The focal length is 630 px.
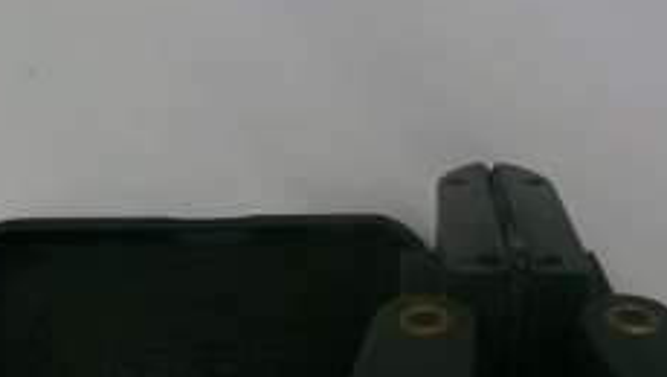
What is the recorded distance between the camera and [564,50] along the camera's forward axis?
13.5cm

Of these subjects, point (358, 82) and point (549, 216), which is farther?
point (358, 82)

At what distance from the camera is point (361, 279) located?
10.3cm

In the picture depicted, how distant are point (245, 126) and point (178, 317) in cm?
3.8

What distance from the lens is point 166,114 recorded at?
0.418 feet

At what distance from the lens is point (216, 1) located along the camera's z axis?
137mm

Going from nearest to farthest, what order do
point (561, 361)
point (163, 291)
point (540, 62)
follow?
point (561, 361) → point (163, 291) → point (540, 62)

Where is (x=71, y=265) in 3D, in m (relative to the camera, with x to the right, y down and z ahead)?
(-0.044, 0.013, 0.115)

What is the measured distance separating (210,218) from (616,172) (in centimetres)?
8.1

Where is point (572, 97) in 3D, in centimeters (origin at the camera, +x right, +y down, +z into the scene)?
(5.2, -2.0, 13.1)

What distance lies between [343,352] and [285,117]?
0.167 feet

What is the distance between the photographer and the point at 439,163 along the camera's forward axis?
0.124 meters

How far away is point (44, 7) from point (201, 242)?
0.060 meters

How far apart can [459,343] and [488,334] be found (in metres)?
0.011

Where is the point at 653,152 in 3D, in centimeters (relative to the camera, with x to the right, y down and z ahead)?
(6.8, -0.8, 12.6)

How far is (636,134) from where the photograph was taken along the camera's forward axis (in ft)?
0.419

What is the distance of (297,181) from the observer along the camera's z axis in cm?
12.3

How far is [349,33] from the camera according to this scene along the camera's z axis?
0.135m

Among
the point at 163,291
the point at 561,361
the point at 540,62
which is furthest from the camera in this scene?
the point at 540,62

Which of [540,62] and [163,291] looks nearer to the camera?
[163,291]

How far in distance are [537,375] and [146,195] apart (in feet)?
0.259

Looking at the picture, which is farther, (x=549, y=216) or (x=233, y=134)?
(x=233, y=134)

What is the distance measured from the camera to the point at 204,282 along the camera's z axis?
11.4cm
